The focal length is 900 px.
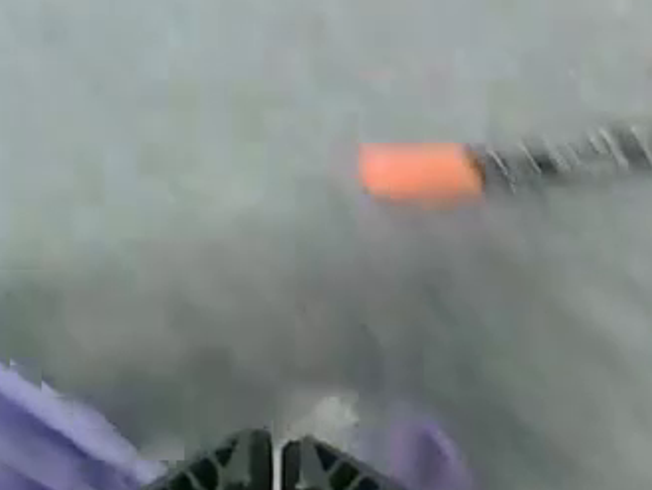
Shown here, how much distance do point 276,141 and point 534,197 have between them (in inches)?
3.98

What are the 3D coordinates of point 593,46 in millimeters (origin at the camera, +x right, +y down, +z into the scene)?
(93, -69, 318)

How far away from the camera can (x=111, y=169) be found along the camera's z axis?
368 mm

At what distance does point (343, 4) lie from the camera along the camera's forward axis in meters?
0.360

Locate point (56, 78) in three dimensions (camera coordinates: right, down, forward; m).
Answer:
(-0.119, -0.073, 0.400)

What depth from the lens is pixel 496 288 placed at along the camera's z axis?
0.991 feet

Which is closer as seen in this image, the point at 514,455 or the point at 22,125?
the point at 514,455

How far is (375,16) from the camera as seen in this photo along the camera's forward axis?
35.3 centimetres

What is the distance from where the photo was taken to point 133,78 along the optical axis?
38.4 cm

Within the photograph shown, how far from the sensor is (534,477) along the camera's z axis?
0.283 m

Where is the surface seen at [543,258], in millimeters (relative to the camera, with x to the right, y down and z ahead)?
(72, 5, 299)

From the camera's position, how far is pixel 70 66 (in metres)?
0.399

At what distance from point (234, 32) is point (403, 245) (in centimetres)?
12.2

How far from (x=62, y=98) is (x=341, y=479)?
0.310m

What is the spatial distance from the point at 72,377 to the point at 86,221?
6.4 centimetres

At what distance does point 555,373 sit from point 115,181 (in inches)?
7.42

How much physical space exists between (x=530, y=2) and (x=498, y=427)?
0.154 meters

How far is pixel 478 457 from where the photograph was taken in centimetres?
29.0

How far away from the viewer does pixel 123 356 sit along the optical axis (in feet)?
1.095
